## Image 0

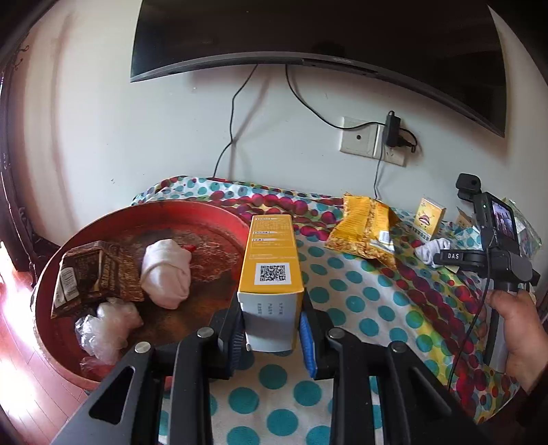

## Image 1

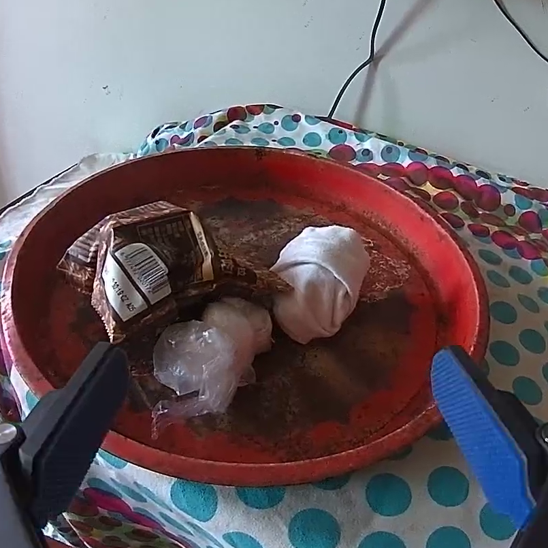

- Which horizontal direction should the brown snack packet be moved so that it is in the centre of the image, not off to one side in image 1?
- Right
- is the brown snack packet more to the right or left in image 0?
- Right
